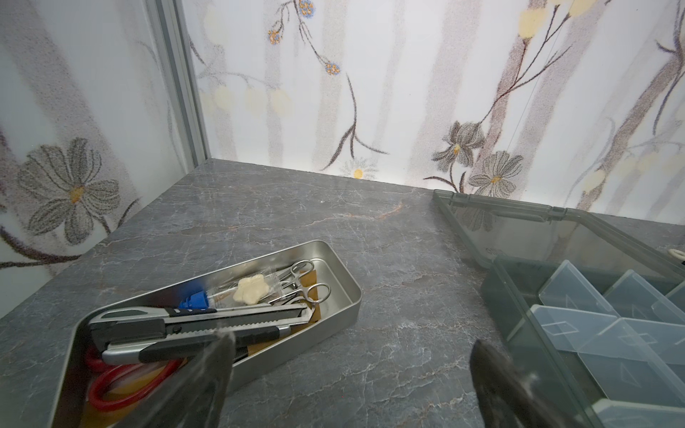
1. How far left or right should I steer the arm to line up with the shiny rectangular metal tray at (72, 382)?
7 inches to the left
